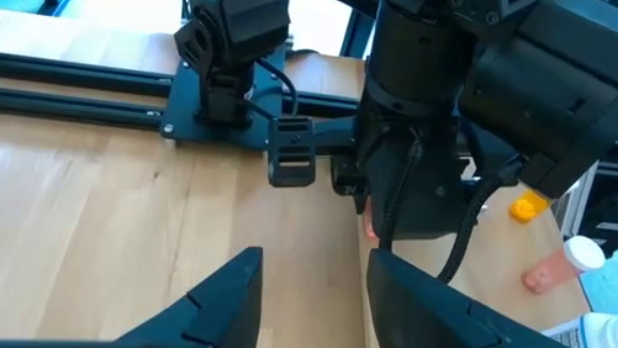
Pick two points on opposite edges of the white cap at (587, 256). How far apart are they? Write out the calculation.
Real size ≈ 2.8 cm
Opposite edges: (570, 239), (598, 268)
Size in pixels = √((598 - 570)² + (268 - 239)²) = 40 px
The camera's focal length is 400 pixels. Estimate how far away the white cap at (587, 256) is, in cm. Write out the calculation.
Distance from the camera = focal length · real size / size in pixels = 400 · 2.8 / 40 = 28.0 cm
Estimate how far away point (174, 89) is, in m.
0.43
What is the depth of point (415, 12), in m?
0.20
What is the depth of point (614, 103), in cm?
15.8
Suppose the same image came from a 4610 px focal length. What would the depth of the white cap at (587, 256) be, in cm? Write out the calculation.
Distance from the camera = focal length · real size / size in pixels = 4610 · 2.8 / 40 = 322.7 cm
